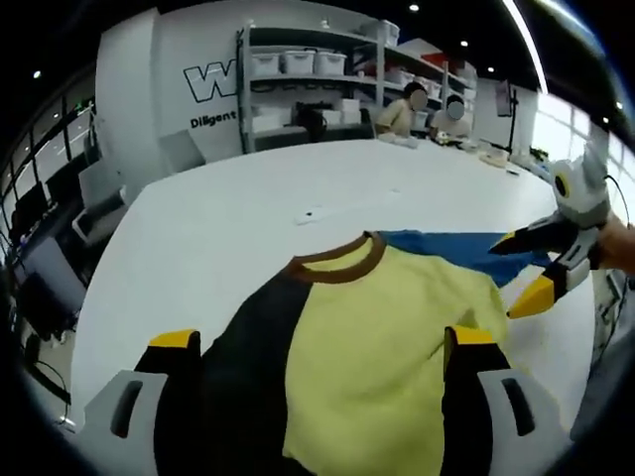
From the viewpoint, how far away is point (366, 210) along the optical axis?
391 mm

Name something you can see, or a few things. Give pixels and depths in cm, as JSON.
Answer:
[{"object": "blue sleeve", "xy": [457, 250], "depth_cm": 28.6}, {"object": "white table", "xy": [228, 218], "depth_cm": 37.8}, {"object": "dark sleeve", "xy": [243, 347], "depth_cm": 17.0}, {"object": "brown collar", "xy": [337, 266], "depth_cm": 26.4}]

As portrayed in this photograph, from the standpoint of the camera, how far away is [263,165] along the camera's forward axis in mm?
659

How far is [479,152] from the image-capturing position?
3.369 feet

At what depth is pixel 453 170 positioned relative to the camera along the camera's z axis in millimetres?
673

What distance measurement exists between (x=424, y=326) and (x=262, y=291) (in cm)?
18.0

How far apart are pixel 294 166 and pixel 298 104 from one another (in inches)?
85.31

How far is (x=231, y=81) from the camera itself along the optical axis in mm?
1704

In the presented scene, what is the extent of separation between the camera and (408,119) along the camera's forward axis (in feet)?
5.530

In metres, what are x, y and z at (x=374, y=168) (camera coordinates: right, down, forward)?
(0.161, -0.215, 0.611)

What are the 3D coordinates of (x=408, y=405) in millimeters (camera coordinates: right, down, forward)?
(72, 139, 123)

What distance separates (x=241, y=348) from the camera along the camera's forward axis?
169 millimetres

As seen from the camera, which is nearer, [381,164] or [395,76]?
[381,164]

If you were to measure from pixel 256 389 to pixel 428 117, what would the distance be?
12.232 ft

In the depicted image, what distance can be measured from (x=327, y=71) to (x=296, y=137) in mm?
823

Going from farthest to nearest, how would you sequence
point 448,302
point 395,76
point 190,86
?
point 395,76 → point 190,86 → point 448,302

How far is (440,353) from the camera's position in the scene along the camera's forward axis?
0.499 feet

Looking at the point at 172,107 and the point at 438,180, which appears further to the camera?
the point at 172,107
